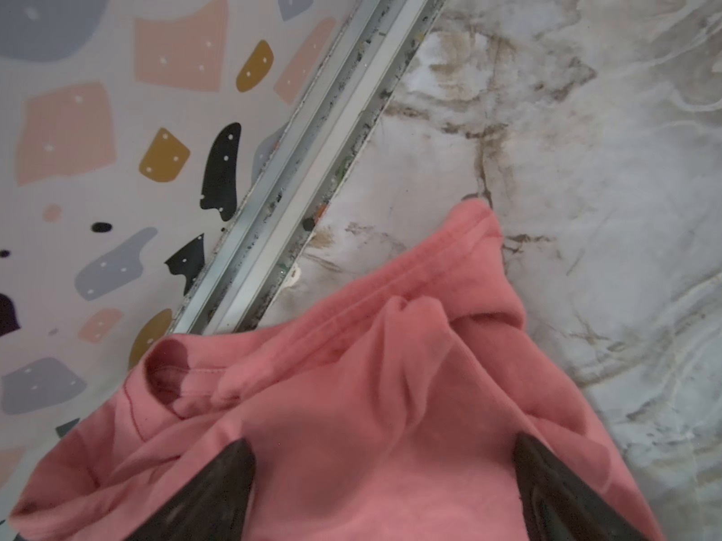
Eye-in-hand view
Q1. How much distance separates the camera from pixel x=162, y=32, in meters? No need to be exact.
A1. 0.12 m.

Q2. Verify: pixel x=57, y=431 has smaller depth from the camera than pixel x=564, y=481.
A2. Nope.

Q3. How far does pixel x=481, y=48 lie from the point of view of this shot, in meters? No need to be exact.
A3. 0.14 m.

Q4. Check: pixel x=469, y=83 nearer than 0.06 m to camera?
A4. Nope.

